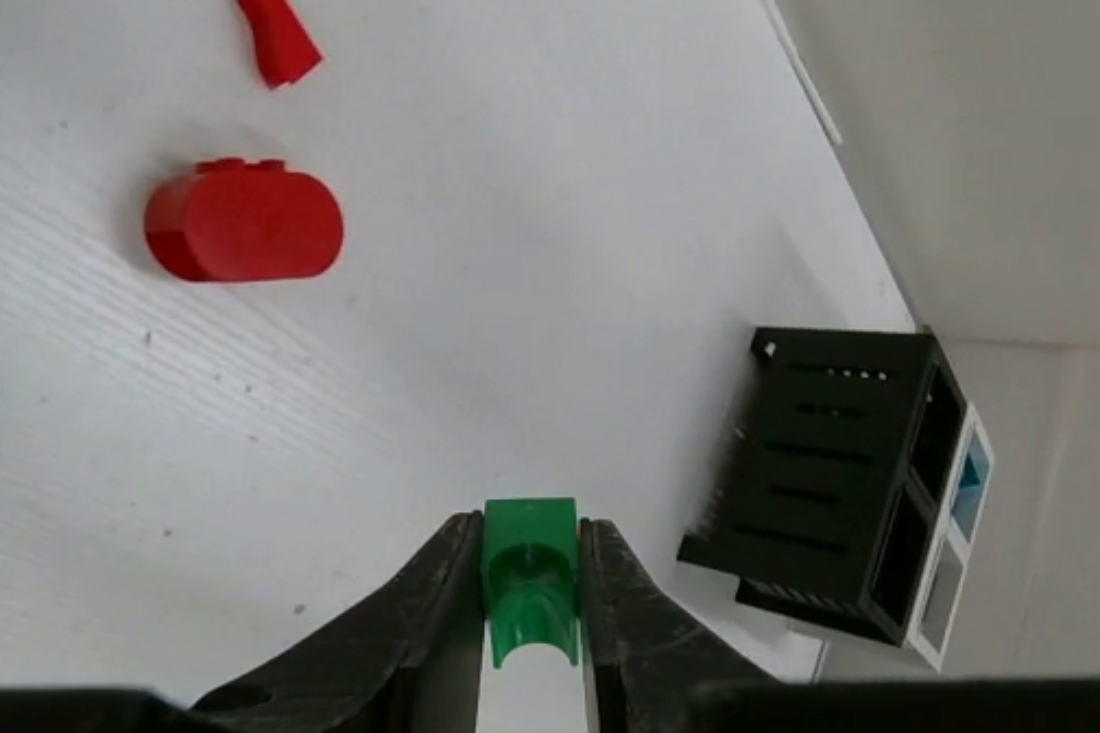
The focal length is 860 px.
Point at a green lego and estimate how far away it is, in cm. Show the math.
Position in the image: (529, 533)
Opposite edges: (530, 500), (530, 642)
Size in pixels = 642 - 500 = 142 px
True size: about 2.4 cm
Depth = focal length * true size / size in pixels = 860 * 2.4 / 142 = 14.5 cm
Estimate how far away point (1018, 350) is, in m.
0.924
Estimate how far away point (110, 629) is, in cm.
31.0
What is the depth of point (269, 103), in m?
0.331
